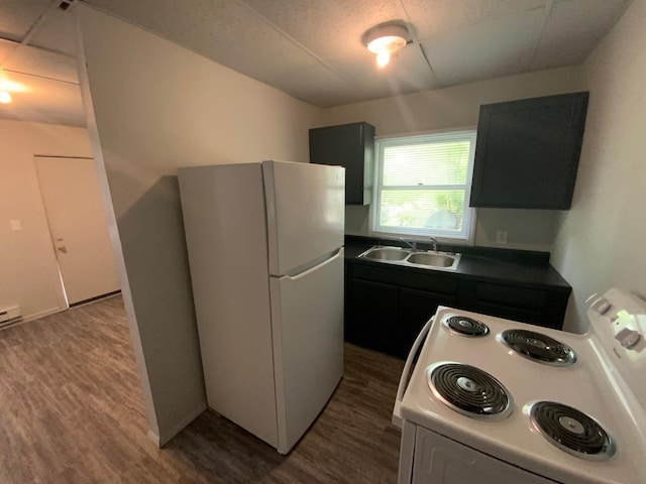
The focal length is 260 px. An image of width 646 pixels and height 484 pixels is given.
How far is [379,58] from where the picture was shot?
5.17ft

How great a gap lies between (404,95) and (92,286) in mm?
4624

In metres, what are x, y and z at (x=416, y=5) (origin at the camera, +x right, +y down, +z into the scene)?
(0.44, -1.11, 1.24)

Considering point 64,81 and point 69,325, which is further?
point 69,325

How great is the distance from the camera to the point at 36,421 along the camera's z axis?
1794 mm

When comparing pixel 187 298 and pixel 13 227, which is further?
pixel 13 227

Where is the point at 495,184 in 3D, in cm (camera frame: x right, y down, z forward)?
(129, -44, 198)

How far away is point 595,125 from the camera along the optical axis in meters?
1.55

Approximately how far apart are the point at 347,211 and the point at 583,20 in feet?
7.11

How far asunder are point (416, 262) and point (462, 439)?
6.52 feet

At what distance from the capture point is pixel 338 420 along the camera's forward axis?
69.9 inches

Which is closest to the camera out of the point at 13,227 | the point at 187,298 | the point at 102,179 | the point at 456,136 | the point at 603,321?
the point at 603,321

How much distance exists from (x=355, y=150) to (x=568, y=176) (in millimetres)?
1601

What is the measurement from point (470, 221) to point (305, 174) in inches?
71.5

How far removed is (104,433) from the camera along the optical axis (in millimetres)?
1700

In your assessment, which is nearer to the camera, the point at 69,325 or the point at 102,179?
the point at 102,179

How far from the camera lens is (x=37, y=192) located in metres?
3.13

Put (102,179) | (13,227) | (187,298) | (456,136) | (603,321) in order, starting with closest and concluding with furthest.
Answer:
(603,321) < (102,179) < (187,298) < (456,136) < (13,227)

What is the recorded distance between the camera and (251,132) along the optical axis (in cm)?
212

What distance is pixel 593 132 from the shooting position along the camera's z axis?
1.57 m

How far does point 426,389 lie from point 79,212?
4.53 metres

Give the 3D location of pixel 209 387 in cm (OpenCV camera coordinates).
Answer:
(-78, 101, 182)

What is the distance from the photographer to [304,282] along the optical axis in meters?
1.49
